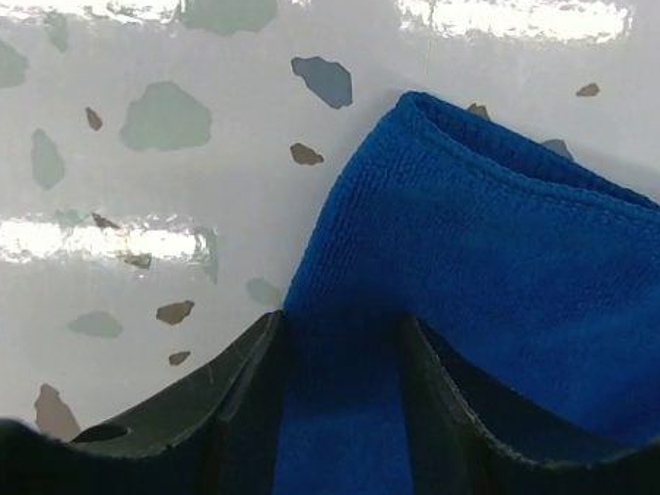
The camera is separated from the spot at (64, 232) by 5.7 inches.
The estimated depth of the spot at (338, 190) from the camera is 5.3 inches.
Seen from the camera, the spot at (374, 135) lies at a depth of 5.2 inches.
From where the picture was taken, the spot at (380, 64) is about 5.2 inches away.
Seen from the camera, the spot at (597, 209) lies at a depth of 5.3 inches.
